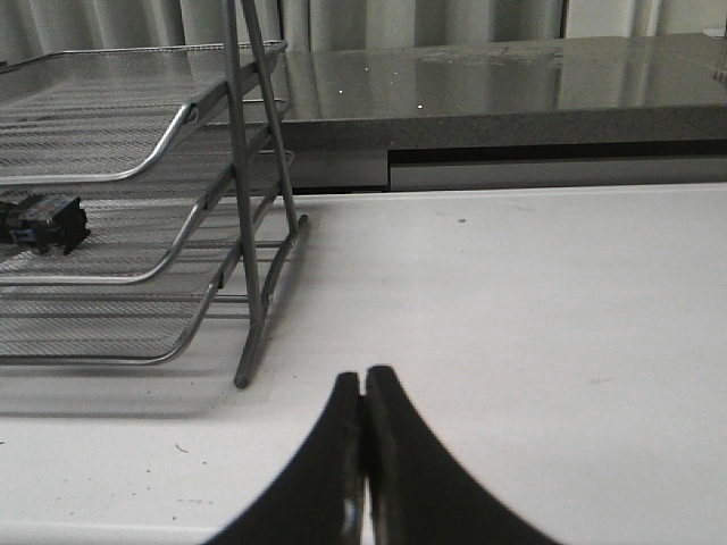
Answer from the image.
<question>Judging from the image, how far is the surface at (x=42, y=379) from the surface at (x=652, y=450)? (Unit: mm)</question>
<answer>411 millimeters</answer>
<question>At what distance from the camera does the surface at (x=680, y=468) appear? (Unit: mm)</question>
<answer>313 millimeters</answer>
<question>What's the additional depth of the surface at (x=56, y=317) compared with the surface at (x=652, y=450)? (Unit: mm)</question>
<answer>149 millimeters</answer>
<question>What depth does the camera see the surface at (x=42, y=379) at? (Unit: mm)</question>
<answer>413 millimeters</answer>
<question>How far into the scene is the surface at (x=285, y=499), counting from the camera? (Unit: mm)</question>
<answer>69 millimeters</answer>
